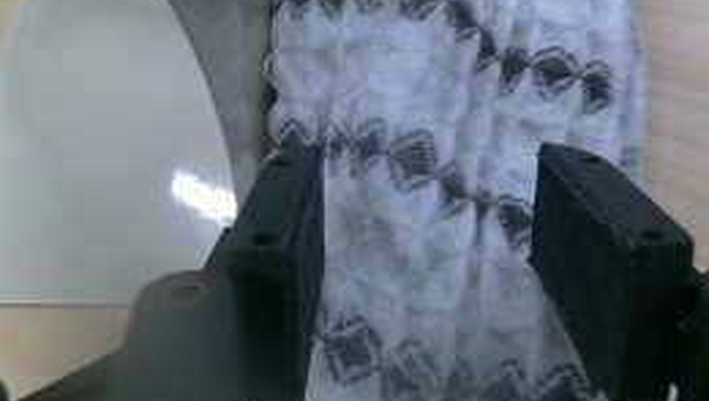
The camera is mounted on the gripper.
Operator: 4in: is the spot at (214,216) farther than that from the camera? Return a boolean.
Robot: true
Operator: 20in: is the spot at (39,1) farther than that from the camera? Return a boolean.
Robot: false
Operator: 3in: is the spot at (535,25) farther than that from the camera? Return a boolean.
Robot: true
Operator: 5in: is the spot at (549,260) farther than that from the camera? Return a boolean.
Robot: false
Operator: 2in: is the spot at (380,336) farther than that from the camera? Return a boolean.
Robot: true
